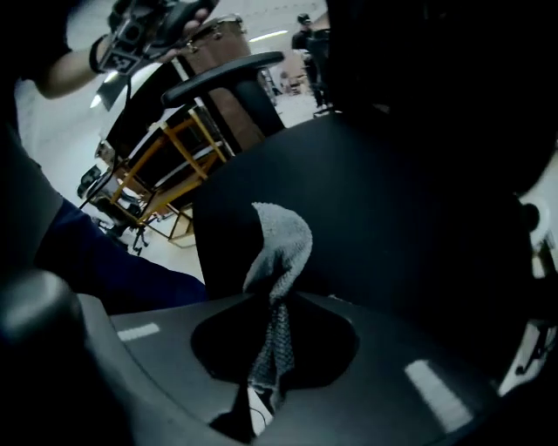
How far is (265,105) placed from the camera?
0.752ft

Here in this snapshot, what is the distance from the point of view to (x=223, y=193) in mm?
216

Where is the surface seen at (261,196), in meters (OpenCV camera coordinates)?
(-0.027, -0.039, 0.194)

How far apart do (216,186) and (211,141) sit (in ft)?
1.75

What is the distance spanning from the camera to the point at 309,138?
23.6cm

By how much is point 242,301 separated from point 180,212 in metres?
1.17

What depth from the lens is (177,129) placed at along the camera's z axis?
15.05 inches

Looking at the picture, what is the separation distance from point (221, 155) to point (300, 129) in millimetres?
539

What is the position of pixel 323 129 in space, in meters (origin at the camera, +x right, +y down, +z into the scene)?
(0.092, -0.202, 0.243)

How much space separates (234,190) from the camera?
21.3 cm

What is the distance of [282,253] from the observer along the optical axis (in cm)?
10.9

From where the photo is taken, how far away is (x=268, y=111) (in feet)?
0.79

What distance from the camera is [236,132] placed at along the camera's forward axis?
0.62 m

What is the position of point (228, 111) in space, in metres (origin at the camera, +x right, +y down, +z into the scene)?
(-0.258, -0.561, 0.521)

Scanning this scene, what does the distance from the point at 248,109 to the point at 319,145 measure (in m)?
0.17

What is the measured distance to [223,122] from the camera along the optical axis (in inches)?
21.91
